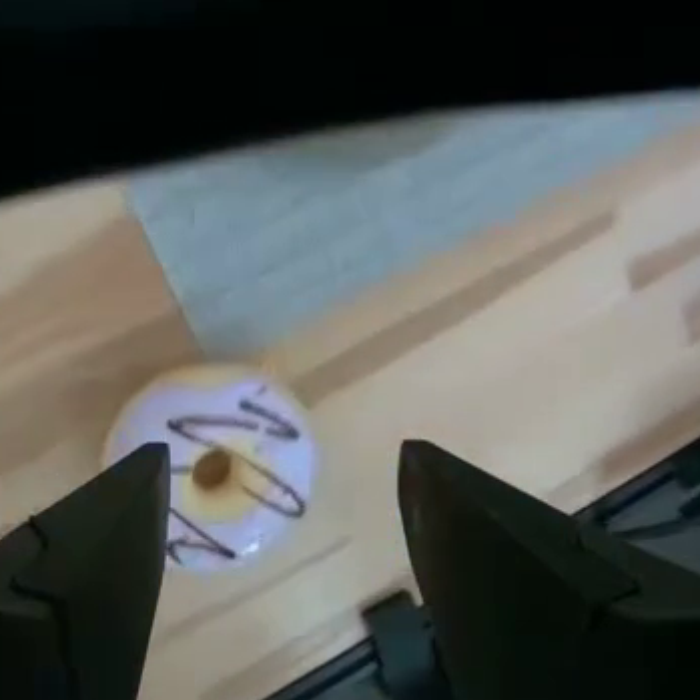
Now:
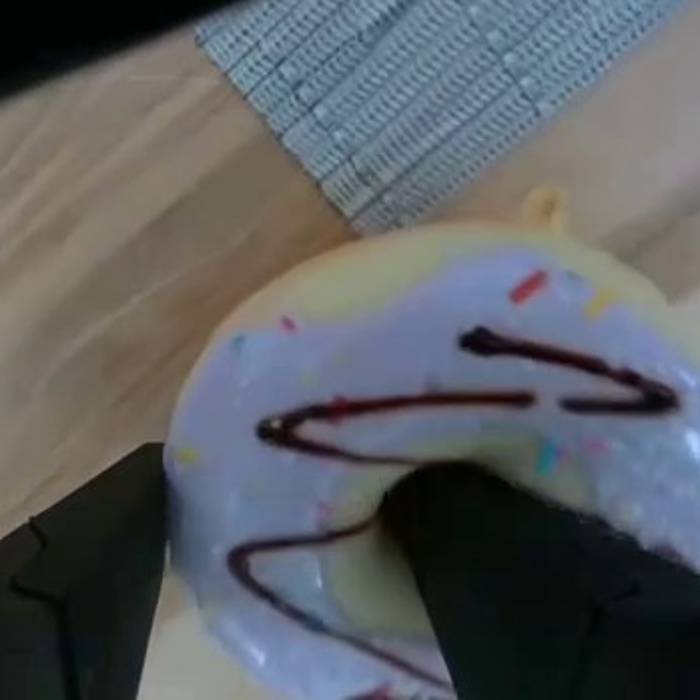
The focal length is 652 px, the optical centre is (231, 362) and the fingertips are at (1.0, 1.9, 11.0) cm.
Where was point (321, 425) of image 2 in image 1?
[191, 426]
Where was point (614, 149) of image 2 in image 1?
[299, 347]
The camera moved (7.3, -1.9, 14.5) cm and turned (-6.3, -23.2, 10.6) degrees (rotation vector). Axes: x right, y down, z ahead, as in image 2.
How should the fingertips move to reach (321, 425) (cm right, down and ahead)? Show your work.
In image 1: (191, 426)
Lens distortion: small
Corrected for the turn = (191, 426) rotated by (6.3, 23.2, -10.6) degrees = (469, 336)
Disparity in x = 469 - 321 = 148 px
Pixels from centre = 469 - 231 = 238 px
Depth = (focal length * move right - pixels from centre * move ahead) / disparity = (652 * 7.3 - 238 * 14.5) / 148 = (4759.6 - 3451) / 148 = 1308.6 / 148 = 8.8 cm
Right of the camera = (x - centre x) * depth / focal length = (321 - 231) * 8.8 / 652 = 1.2 cm
Down from the camera = (y - centre y) * depth / focal length = (425 - 362) * 8.8 / 652 = 0.9 cm
Offset = (right, down, depth) - fingertips = (1.2, 0.9, 8.8) - (1.0, 1.9, 11.0) = (0.2, -1.0, -2.2) cm
Between the fingers? maybe
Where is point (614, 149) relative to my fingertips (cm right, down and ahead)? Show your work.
In image 1: (299, 347)
Lens distortion: small
Corrected for the turn = (299, 347) rotated by (6.3, 23.2, -10.6) degrees = (583, 226)
Disparity in y = 226 - 149 = 77 px
Pixels from centre = 226 - 362 = -136 px
Depth = (focal length * move down - pixels from centre * move ahead) / disparity = (652 * (-1.9) - (-136) * 14.5) / 77 = (-1238.8 - (-1972)) / 77 = 733.2 / 77 = 9.5 cm
Right of the camera = (x - centre x) * depth / focal length = (614 - 231) * 9.5 / 652 = 5.6 cm
Down from the camera = (y - centre y) * depth / focal length = (149 - 362) * 9.5 / 652 = -3.1 cm
Offset = (right, down, depth) - fingertips = (5.6, -3.1, 9.5) - (1.0, 1.9, 11.0) = (4.6, -5.0, -1.5) cm
Between the fingers? no
